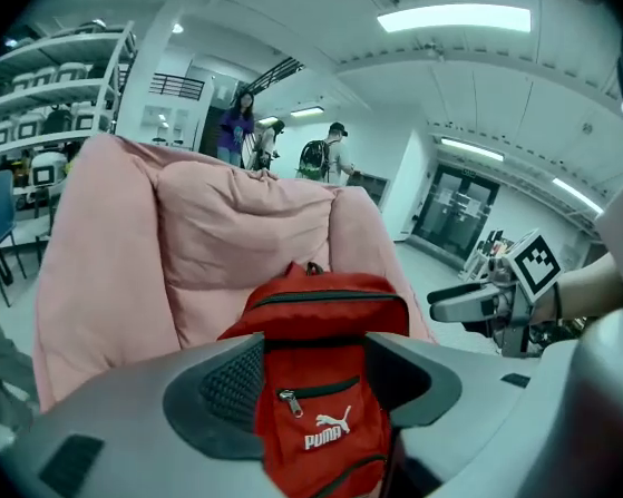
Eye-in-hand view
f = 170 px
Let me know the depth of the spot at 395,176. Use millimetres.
about 2776 millimetres
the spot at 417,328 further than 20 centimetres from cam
yes
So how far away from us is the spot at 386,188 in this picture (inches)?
about 113.3 inches
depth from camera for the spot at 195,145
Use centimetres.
about 281.9 centimetres
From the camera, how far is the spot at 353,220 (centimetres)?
about 43.0 centimetres
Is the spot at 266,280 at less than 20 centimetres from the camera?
no
